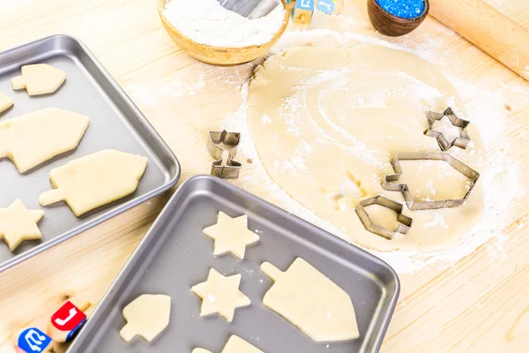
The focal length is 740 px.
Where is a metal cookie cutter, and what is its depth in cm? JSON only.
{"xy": [428, 157], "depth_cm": 82.7}
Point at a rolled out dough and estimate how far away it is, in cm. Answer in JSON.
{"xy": [357, 137], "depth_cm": 83.4}
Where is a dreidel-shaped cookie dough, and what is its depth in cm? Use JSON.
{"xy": [94, 180], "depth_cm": 70.8}
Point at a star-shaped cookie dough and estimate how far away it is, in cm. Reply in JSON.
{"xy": [220, 295], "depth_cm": 66.8}
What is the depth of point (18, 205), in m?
0.683
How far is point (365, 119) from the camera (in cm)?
85.4
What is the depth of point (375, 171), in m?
0.805
